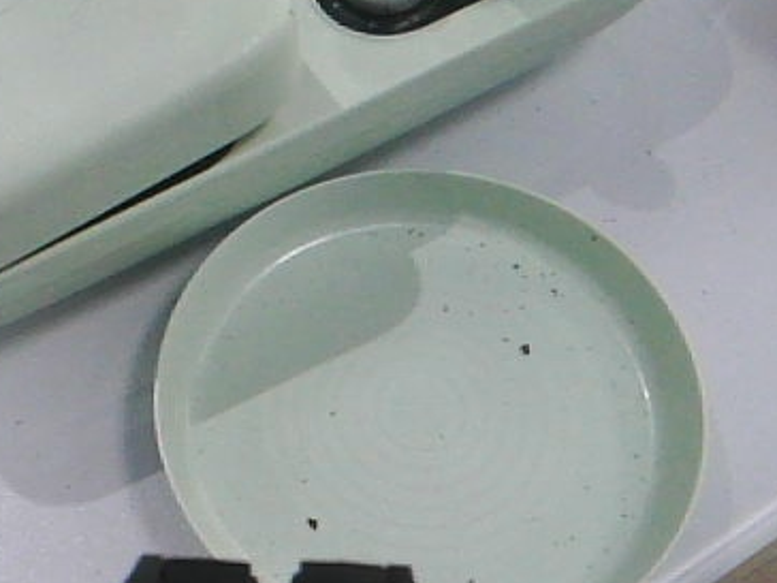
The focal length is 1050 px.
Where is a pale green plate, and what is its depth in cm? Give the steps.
Position in the image: (419, 370)
Endpoints: (168, 333), (693, 482)
Size in the image = √((693 − 168)² + (482 − 333)²) = 546 px
Actual size ≈ 18.5 cm
Depth = focal length × actual size ÷ size in the image = 1050 × 18.5 ÷ 546 = 35.6 cm
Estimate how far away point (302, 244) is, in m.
0.400
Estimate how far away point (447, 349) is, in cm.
38.7
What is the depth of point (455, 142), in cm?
43.1
